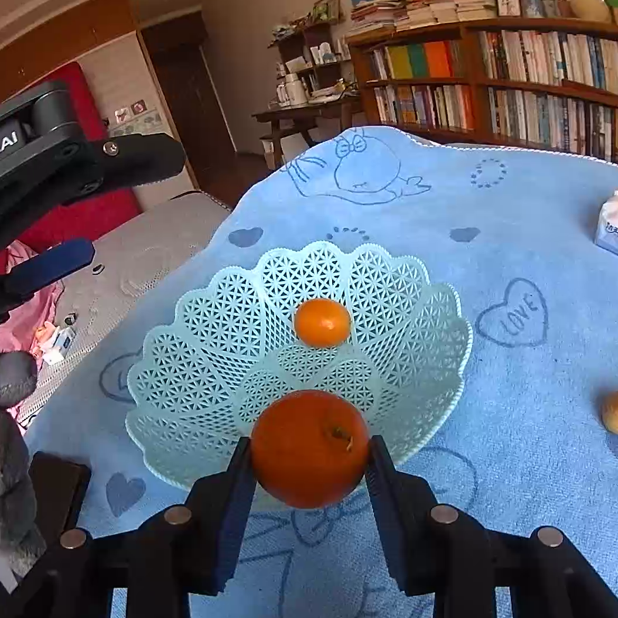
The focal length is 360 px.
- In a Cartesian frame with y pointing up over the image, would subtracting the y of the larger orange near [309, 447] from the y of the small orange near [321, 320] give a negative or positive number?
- Positive
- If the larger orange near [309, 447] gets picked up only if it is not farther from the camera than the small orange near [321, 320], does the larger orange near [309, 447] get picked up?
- Yes
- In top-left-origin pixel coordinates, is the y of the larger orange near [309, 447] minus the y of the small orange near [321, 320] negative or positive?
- Positive
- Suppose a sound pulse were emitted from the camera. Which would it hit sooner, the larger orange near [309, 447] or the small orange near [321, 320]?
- The larger orange
